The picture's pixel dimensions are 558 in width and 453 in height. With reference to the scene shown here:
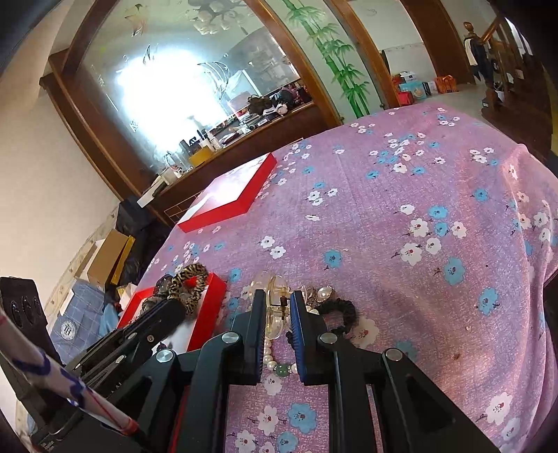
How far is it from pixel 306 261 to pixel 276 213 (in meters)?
0.144

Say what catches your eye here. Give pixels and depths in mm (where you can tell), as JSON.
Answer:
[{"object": "black scrunchie", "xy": [341, 307], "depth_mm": 182}, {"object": "clear plastic hair clip", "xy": [276, 307]}, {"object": "pearl bracelet", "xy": [274, 359]}]

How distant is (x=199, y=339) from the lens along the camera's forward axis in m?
0.218

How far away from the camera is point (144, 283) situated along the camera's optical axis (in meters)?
0.477

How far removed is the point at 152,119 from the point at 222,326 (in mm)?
1291

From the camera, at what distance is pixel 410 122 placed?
14.34 inches

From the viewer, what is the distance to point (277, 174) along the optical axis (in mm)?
506

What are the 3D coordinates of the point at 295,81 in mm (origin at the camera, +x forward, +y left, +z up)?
(644, -76, 601)

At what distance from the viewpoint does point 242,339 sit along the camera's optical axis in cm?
7.9

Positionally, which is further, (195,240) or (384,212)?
(195,240)

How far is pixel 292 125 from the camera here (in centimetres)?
70.1

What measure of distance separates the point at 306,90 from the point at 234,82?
0.356 metres

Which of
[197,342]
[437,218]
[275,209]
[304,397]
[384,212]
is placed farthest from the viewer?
[275,209]

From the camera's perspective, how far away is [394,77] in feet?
7.889

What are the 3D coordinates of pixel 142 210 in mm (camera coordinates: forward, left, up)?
(1256, 907, 206)

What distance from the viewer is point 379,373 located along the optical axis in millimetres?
61

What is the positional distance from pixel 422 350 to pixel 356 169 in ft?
1.006

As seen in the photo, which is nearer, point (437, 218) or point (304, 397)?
point (304, 397)
